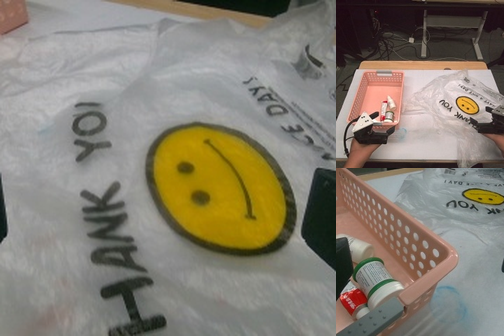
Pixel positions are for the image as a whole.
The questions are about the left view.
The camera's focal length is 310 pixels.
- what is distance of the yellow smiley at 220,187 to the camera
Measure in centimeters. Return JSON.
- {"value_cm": 20.4}
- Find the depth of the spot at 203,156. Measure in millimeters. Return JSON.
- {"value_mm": 222}
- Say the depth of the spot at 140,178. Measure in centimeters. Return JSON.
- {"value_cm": 20.5}
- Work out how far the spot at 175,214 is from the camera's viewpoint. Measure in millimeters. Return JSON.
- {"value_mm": 187}
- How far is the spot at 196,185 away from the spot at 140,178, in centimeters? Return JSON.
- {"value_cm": 3.7}
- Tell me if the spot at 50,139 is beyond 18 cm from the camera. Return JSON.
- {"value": true}
